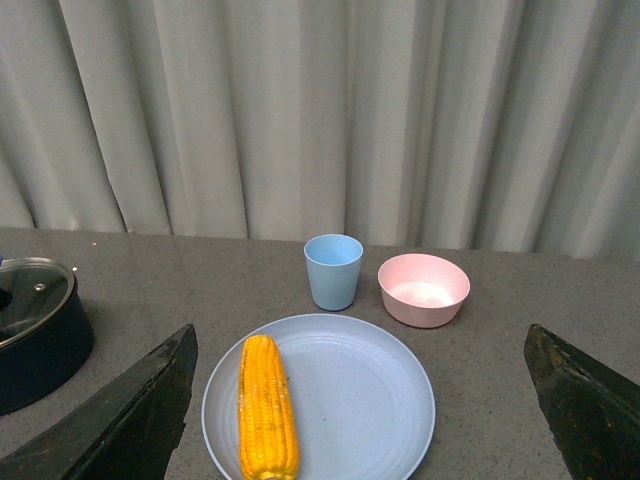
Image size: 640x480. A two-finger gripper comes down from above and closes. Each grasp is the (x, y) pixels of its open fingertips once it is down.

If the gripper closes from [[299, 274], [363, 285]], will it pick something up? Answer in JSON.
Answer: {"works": true}

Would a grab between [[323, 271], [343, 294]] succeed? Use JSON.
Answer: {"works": false, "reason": "slips"}

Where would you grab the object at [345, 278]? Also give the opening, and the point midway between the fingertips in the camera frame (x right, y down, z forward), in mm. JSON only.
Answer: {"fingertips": [[300, 277], [366, 278]], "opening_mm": 85, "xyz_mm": [17, 43, 515]}

